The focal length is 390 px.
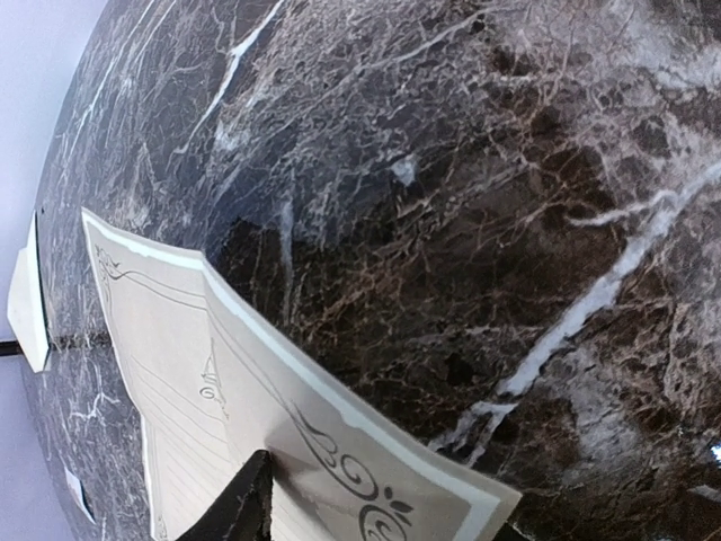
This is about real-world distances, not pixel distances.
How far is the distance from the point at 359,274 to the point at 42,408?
720mm

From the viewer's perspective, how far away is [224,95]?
151 millimetres

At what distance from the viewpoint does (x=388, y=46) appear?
0.104 metres

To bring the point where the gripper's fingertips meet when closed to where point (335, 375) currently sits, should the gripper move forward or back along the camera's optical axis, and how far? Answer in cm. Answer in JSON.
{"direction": "forward", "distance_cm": 2.5}

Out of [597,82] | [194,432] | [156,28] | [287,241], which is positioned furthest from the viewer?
[156,28]

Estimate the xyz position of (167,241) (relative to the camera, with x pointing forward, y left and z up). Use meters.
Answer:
(0.178, 0.091, 0.015)

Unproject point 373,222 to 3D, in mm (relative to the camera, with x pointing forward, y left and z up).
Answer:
(109, -7, 14)

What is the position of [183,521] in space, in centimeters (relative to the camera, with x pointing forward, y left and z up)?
(19.0, 10.3, -15.5)

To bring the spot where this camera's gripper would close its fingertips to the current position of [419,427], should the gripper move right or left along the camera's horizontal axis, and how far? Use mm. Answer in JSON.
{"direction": "right", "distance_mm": 19}

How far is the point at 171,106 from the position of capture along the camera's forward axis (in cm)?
17.9

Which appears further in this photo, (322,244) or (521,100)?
(322,244)

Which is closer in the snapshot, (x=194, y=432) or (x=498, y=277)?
(x=498, y=277)

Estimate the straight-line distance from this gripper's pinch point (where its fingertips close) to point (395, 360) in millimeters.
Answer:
32

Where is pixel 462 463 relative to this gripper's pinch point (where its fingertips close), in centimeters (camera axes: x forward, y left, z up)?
(0.0, -3.0, 0.0)

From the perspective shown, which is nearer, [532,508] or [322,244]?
[532,508]

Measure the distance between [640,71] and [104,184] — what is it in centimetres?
30.5

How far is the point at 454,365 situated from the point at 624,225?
0.178ft

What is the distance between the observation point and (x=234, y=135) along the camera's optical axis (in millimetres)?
146

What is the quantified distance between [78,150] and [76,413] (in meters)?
0.276

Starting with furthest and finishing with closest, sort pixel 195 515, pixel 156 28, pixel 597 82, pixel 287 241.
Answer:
pixel 156 28 > pixel 195 515 > pixel 287 241 > pixel 597 82

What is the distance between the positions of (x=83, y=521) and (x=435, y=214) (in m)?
0.684

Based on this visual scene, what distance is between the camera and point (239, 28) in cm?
14.7

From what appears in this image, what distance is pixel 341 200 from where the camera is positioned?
0.377 ft

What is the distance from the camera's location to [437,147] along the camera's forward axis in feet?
0.317

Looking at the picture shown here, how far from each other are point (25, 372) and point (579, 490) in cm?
97.8

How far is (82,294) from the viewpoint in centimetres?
27.6

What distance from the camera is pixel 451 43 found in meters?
0.093
